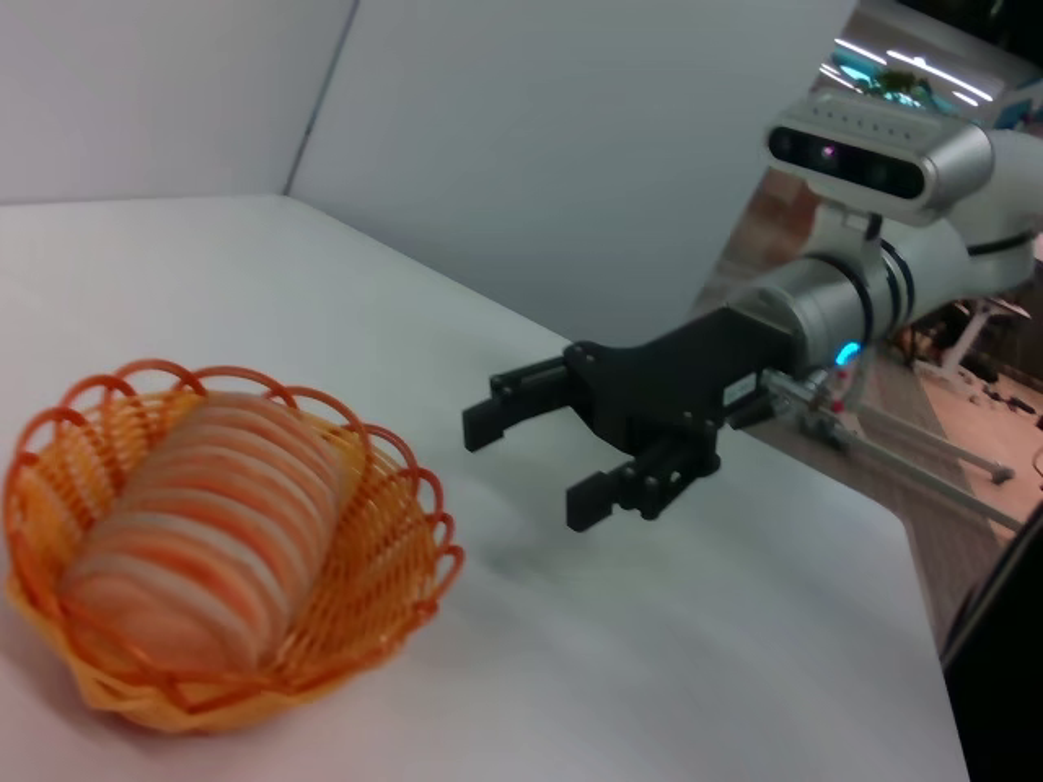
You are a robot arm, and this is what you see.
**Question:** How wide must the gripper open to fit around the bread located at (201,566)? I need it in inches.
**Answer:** To fit around the bread located at (201,566), the fingers should spread 2.5 in.

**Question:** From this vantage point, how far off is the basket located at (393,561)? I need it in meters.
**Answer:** The basket located at (393,561) lies at roughly 0.352 m from the camera.

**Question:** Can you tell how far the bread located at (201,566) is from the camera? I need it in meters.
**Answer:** Measured from the camera, the bread located at (201,566) is 0.262 m away.

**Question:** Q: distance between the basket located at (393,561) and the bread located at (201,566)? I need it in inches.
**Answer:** Between the basket located at (393,561) and the bread located at (201,566), the distance is 3.9 in.

